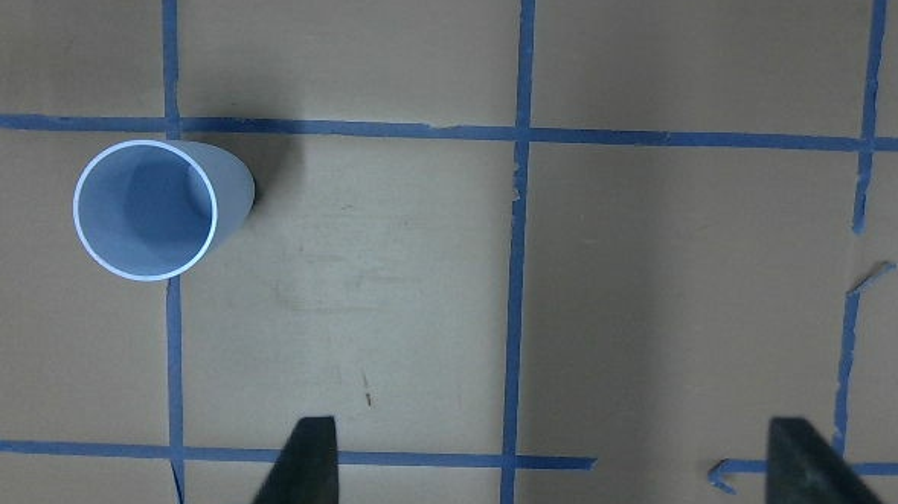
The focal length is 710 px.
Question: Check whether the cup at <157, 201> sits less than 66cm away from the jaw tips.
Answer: yes

